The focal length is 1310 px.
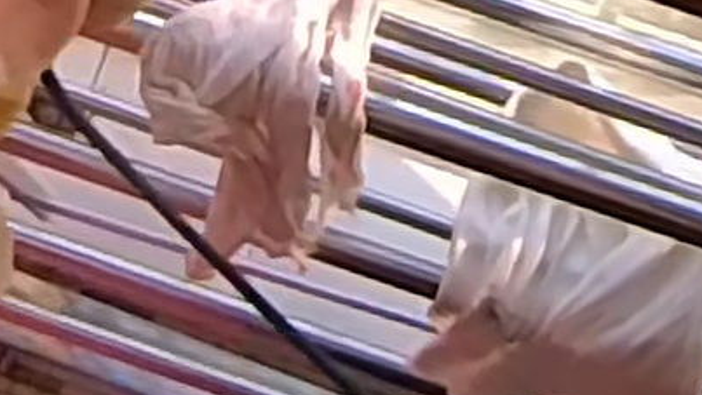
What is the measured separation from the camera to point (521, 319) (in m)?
0.630

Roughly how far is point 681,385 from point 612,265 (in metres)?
0.065

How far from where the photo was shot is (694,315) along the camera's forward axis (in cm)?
60.7

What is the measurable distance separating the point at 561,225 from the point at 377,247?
9.1 cm

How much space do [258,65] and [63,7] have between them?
267mm

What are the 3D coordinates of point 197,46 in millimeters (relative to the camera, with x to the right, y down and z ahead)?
(-60, -59, 516)

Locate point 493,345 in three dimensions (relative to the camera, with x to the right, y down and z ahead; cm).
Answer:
(7.1, 7.4, 65.4)

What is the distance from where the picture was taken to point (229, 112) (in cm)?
52.3

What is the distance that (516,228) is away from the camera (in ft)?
2.094

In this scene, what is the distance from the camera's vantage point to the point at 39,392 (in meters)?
1.300

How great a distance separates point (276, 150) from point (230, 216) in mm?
64

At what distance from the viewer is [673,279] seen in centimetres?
61.9

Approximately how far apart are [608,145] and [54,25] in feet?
1.469

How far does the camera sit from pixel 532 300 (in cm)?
62.8

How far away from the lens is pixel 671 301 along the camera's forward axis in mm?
611

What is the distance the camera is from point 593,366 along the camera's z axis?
626mm

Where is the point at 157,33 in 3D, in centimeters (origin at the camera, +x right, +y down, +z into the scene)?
(-7.6, -6.5, 51.9)
